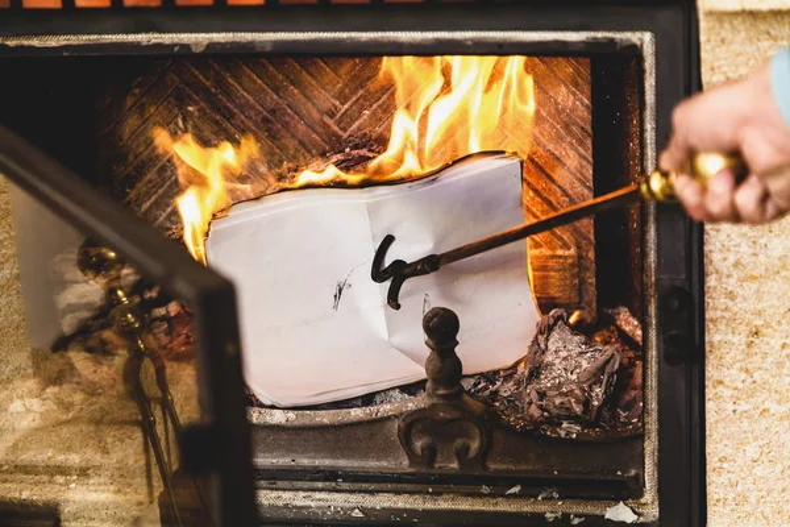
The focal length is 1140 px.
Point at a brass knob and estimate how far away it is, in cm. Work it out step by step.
Position in the image: (695, 170)
Opposite edges: (640, 190), (743, 160)
Apparent size = sqrt((743 - 640)^2 + (190 - 160)^2) = 107 px
Actual size ≈ 8.7 cm
Distance from the camera = focal length * actual size / apparent size = 1140 * 8.7 / 107 = 92.7 cm
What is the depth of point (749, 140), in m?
0.883
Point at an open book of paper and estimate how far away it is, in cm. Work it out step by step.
Position in the image: (337, 289)
Opposite edges: (240, 312), (524, 247)
Apparent size = sqrt((524 - 240)^2 + (312 - 247)^2) = 291 px
Actual size ≈ 36.4 cm
Distance from the camera = focal length * actual size / apparent size = 1140 * 36.4 / 291 = 142.6 cm
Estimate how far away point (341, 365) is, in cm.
142.6
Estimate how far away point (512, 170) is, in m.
1.371
